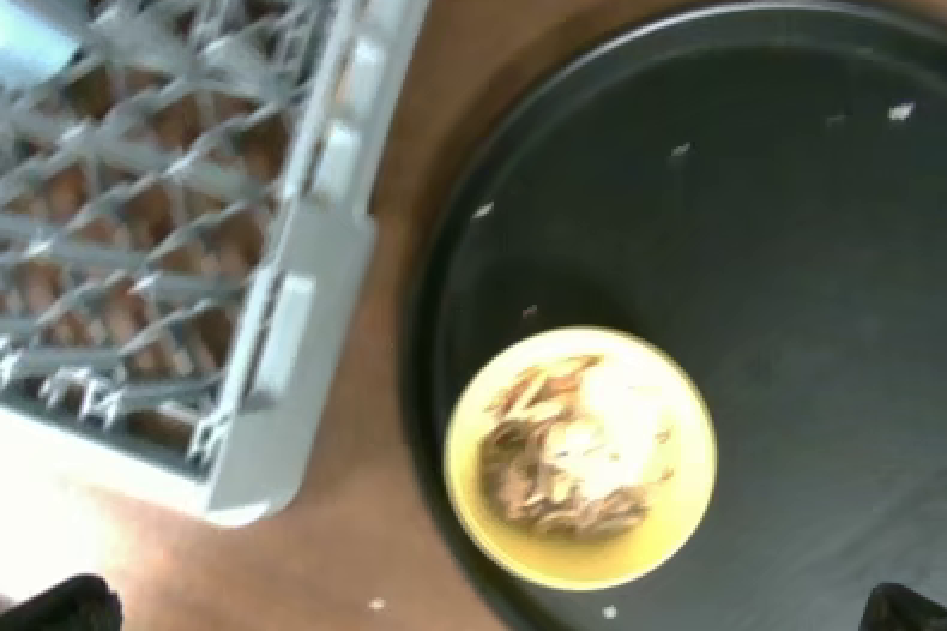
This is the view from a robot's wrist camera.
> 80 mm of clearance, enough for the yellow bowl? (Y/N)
N
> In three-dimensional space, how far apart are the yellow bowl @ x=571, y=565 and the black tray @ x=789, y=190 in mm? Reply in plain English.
I'd say 217 mm.
